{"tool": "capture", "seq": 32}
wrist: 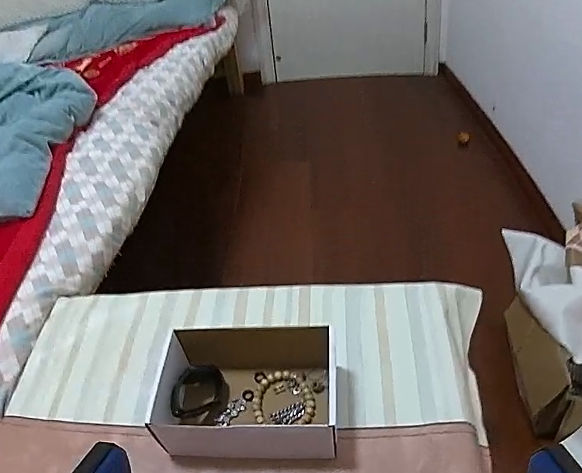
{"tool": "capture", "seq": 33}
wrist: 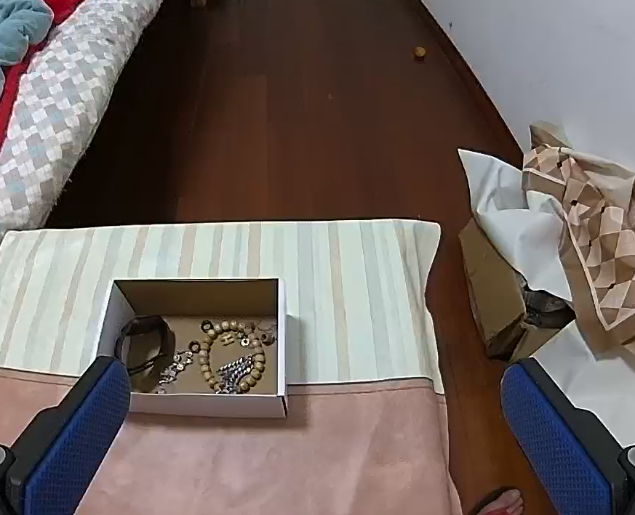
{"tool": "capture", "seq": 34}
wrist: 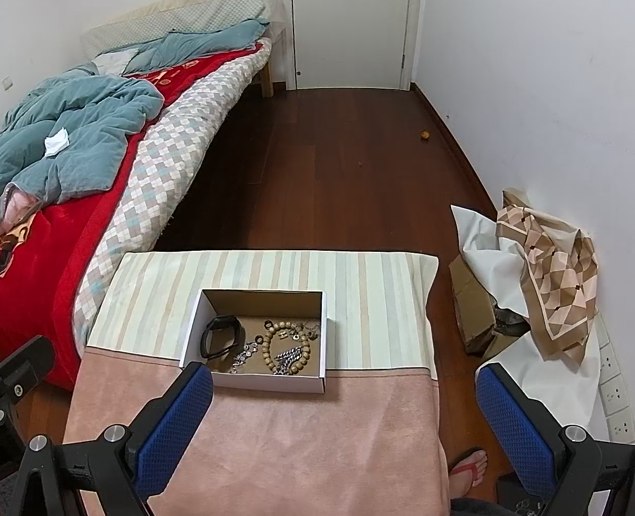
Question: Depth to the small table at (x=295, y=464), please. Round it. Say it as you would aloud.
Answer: thirty-four centimetres

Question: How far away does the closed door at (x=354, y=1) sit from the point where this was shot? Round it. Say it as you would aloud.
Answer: one hundred sixty-three centimetres

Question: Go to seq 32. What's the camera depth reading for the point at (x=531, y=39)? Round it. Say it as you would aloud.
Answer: one hundred thirty-two centimetres

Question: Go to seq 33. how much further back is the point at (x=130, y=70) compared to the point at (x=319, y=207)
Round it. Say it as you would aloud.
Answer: forty-four centimetres

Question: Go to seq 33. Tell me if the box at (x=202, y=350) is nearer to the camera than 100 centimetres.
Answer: yep

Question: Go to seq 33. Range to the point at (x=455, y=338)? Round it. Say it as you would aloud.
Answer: ninety-five centimetres

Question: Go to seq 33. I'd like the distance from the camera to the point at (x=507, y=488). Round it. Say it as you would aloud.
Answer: seventy-four centimetres

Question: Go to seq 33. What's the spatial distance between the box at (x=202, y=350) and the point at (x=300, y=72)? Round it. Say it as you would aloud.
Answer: one hundred thirty-eight centimetres

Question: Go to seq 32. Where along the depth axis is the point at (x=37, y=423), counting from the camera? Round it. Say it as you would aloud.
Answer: fifty centimetres

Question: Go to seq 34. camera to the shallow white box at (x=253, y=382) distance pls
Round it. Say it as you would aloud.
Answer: thirty-seven centimetres

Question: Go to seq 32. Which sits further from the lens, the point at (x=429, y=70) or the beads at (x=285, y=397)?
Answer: the point at (x=429, y=70)

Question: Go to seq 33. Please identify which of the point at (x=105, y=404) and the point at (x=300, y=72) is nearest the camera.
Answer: the point at (x=105, y=404)

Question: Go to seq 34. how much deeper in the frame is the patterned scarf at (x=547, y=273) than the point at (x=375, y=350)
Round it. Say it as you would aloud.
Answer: twenty-four centimetres

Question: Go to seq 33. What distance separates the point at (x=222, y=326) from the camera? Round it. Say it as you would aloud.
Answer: forty-seven centimetres

